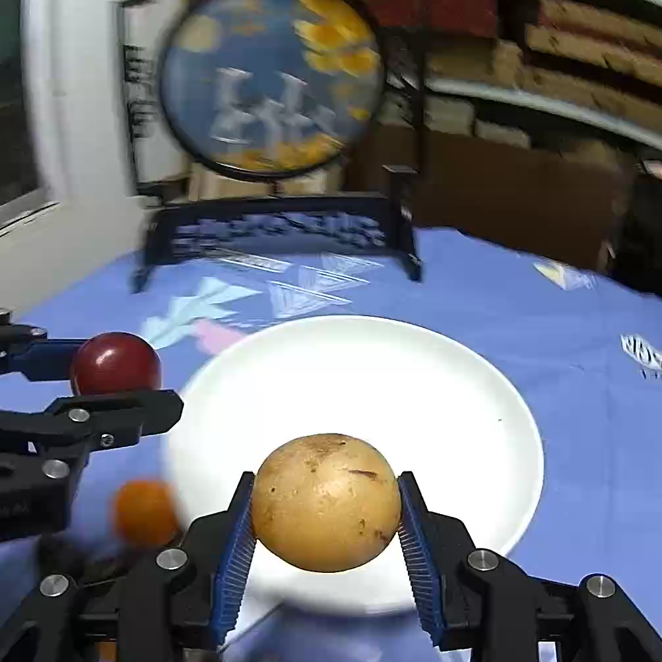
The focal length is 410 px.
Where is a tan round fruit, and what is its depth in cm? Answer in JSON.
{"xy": [325, 507], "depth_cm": 9.8}
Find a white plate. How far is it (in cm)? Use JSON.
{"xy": [409, 391], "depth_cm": 33.2}
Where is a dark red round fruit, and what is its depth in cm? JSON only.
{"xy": [112, 361], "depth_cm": 14.8}
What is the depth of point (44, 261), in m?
1.095
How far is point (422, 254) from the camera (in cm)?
57.9
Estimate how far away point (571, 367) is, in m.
0.360
